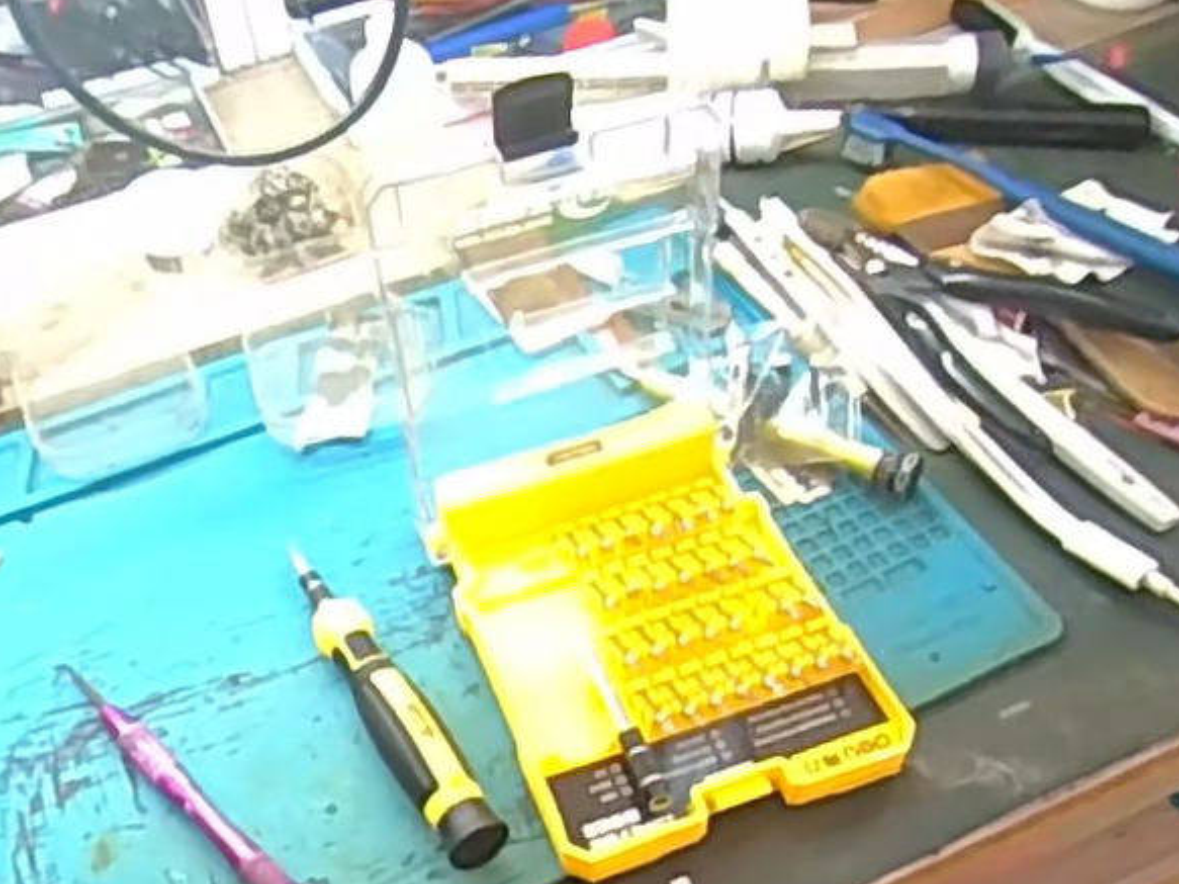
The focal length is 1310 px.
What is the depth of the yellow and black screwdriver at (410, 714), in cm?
39.3
